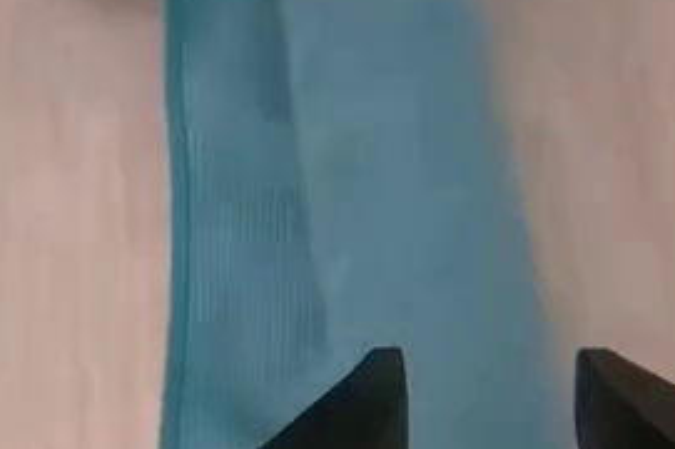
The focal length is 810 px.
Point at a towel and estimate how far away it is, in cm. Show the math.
Location: (339, 228)
Edges: (174, 206), (522, 211)
Span in pixels = √((522 − 174)² + (211 − 206)²) = 348 px
Actual span ≈ 9.6 cm
Distance from the camera = focal length × actual span / span in pixels = 810 × 9.6 / 348 = 22.3 cm
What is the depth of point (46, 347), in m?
0.219
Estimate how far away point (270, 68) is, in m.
0.231
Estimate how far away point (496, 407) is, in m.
0.202
